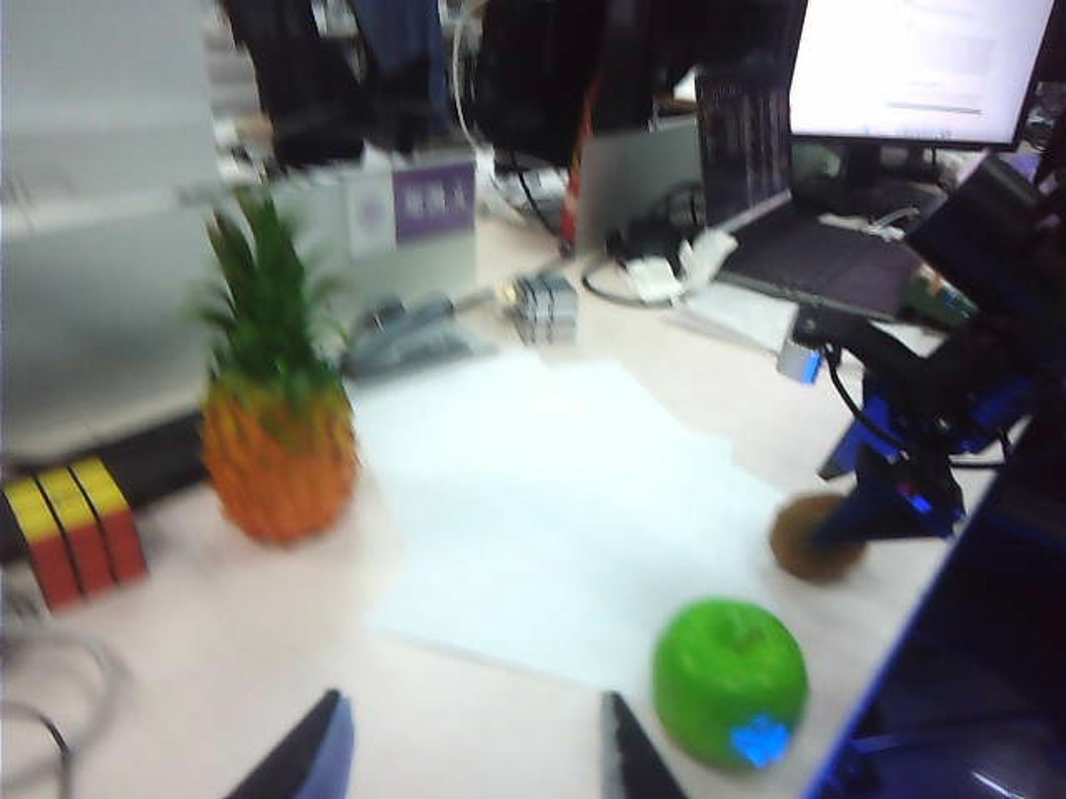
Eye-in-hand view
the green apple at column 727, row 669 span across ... 8 centimeters
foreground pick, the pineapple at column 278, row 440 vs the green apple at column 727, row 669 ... the green apple
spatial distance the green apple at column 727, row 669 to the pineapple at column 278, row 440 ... 30 centimeters
